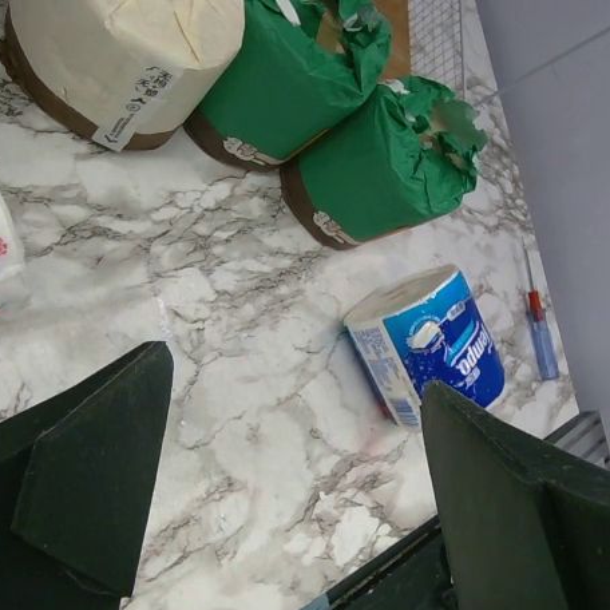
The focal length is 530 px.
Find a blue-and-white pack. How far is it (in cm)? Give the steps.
Location: (416, 331)
Endpoints: (369, 376), (484, 324)
Size in the image = √((484 − 369)² + (376 − 324)²) = 126 px
Real size ≈ 10.6 cm
Distance = focal length × real size ÷ size in the image = 530 × 10.6 ÷ 126 = 44.6 cm
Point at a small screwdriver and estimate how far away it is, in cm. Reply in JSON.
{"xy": [542, 340], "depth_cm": 69.5}
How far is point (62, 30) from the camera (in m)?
0.278
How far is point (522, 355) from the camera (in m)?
0.680
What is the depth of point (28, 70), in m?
0.317
